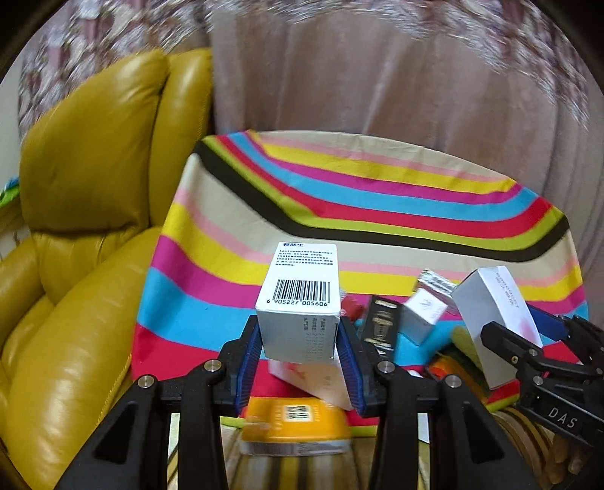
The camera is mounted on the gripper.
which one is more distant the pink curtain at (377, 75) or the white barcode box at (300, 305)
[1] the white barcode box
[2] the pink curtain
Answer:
2
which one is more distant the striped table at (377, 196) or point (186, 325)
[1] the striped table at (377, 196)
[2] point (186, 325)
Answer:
1
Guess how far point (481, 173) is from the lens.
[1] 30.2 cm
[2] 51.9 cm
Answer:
2
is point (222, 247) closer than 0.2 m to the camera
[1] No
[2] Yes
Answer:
1
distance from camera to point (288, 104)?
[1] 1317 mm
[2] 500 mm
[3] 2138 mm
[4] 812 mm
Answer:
2
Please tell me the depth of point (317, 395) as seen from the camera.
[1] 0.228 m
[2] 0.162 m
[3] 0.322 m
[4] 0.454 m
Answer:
2
